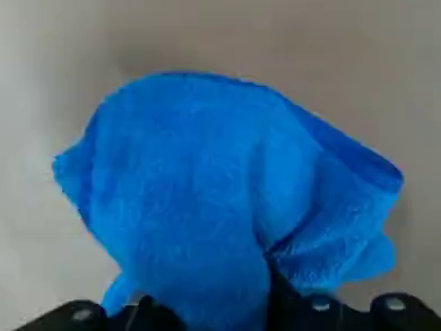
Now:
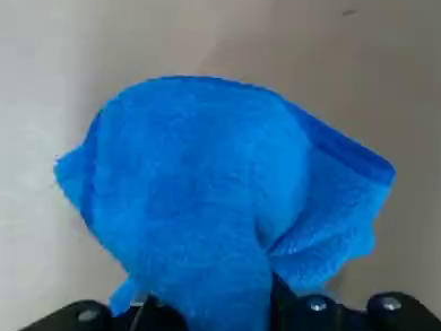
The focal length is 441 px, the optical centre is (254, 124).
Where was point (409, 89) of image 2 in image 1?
[328, 87]
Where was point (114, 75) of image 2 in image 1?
out of view
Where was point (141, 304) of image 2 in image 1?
on the gripper
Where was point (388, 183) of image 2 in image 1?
moved
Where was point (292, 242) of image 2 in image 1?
moved
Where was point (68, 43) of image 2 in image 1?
out of view
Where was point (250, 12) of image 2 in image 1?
[43, 53]
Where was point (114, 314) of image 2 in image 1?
on the gripper
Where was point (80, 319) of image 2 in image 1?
on the gripper
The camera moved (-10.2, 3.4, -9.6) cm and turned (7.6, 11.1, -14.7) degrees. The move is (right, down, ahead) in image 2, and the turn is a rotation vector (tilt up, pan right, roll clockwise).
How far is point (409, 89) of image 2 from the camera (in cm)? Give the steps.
Match in image 1: (328, 87)
Lens distortion: small
Without the rotation = (328, 87) rotated by (-7.6, -11.1, 14.7) degrees = (242, 154)
Disparity in x = 242 - 409 = -167 px
Pixels from centre = 242 - 254 = -12 px
Depth = (focal length · move right - pixels from centre · move ahead) / disparity = (441 · (-10.2) - (-12) · (-9.6)) / (-167) = (-4498.2 - 115.2) / (-167) = -4613.4 / (-167) = 27.6 cm
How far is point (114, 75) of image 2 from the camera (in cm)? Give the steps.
Match in image 1: out of view, so can't triangulate
Depth by eye ≈ 24.2 cm
